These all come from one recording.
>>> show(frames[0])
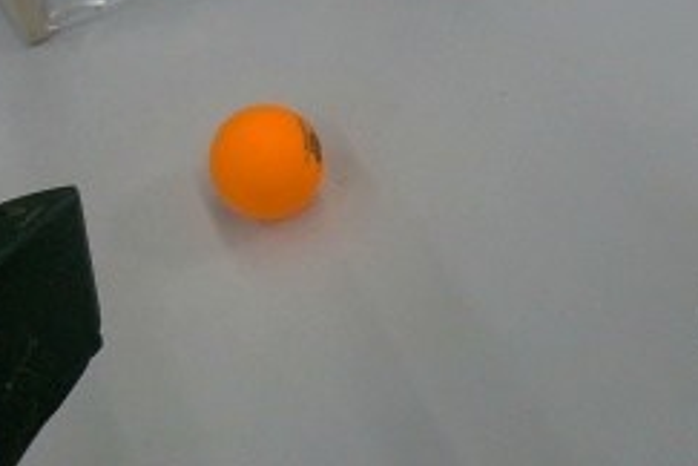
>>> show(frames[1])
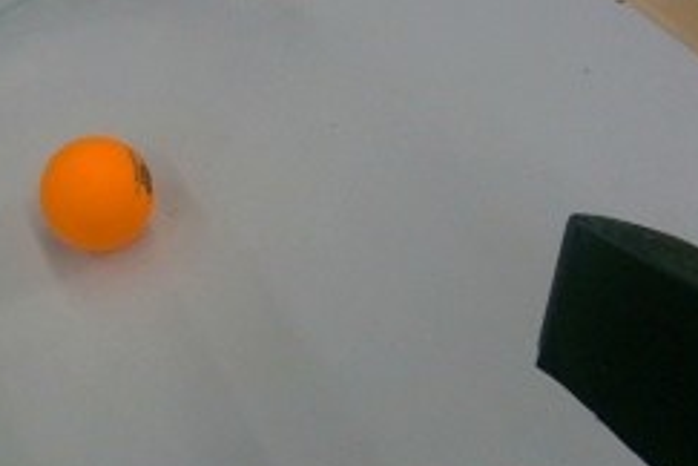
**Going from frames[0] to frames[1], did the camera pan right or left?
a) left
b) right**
b) right

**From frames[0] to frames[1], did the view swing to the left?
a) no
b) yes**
a) no

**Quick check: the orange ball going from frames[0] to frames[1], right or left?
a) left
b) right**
a) left

